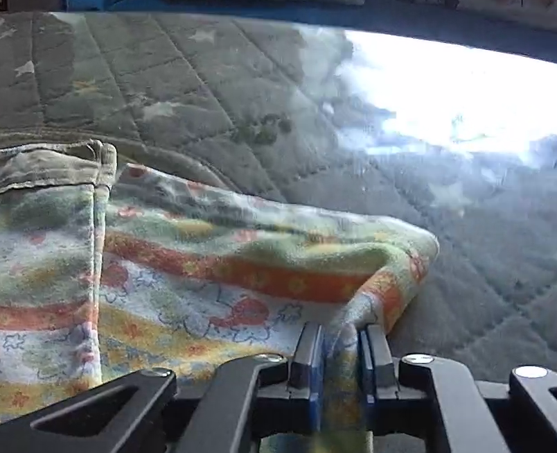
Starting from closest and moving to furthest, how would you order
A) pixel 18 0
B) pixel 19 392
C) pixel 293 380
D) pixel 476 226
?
1. pixel 293 380
2. pixel 19 392
3. pixel 476 226
4. pixel 18 0

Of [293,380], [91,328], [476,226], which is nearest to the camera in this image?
[293,380]

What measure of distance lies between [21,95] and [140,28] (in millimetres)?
126

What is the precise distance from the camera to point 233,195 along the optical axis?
0.779 ft

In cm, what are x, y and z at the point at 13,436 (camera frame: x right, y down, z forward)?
(-4.0, 3.1, 6.4)

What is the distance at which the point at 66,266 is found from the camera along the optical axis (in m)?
0.211

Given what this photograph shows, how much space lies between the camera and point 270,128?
0.282m

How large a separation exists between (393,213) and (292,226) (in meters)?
0.048

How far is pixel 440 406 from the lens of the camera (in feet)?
0.243

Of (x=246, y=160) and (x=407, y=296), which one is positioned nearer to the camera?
(x=407, y=296)

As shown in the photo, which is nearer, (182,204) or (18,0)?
(182,204)

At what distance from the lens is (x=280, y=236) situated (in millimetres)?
210

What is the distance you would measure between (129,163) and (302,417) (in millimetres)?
203

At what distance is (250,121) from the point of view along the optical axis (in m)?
0.287

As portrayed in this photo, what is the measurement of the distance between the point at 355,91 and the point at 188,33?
0.161 metres

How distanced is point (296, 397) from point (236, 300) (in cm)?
10.5

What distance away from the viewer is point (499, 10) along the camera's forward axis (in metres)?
1.297

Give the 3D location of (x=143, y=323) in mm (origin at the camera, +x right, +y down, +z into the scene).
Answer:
(-52, 37, 190)

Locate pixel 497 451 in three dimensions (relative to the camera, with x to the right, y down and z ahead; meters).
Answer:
(0.029, 0.031, 0.060)

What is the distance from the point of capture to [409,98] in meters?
0.306

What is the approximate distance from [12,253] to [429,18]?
1.333 meters

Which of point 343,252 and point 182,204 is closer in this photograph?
point 343,252

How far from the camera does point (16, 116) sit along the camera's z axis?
310mm
